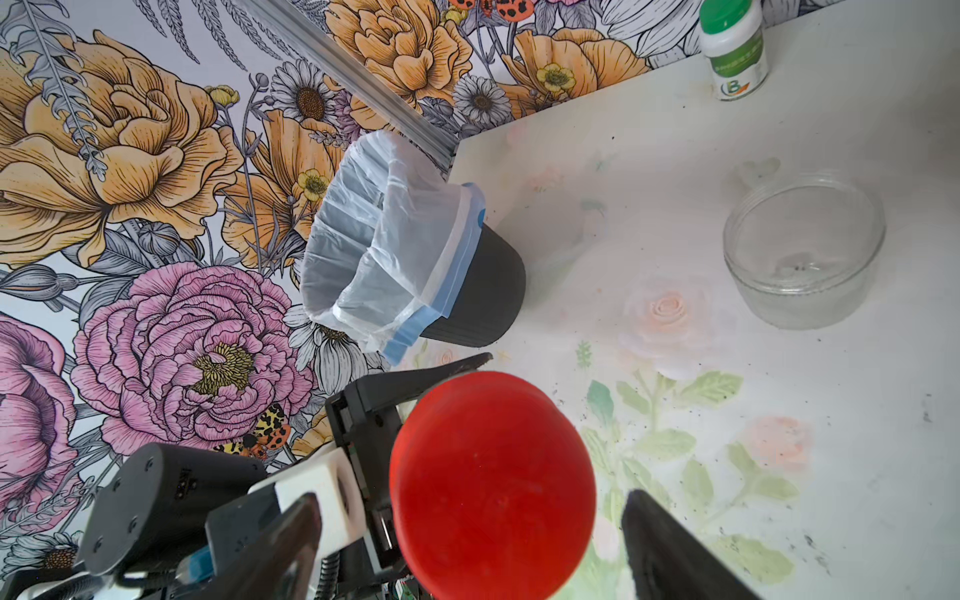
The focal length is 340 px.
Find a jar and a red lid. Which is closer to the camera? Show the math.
Jar: pixel (731, 19), depth ≈ 32.1 cm
Red lid: pixel (491, 471), depth ≈ 10.1 cm
Comparison: 10.1 < 32.1
Answer: red lid
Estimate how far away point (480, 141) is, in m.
0.736
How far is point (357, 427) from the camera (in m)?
0.194
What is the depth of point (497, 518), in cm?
9.9
